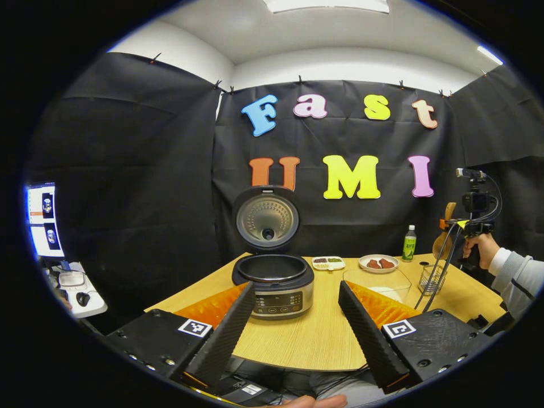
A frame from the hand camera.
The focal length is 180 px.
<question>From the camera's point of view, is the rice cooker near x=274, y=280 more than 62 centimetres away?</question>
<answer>No</answer>
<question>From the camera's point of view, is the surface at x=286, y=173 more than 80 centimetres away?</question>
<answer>Yes</answer>
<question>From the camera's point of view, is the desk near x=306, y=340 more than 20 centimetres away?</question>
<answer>Yes</answer>
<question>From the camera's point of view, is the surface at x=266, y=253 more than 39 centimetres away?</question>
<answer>Yes</answer>
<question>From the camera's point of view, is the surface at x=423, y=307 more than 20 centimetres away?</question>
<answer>Yes</answer>
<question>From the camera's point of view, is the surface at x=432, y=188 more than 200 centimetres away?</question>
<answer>No</answer>
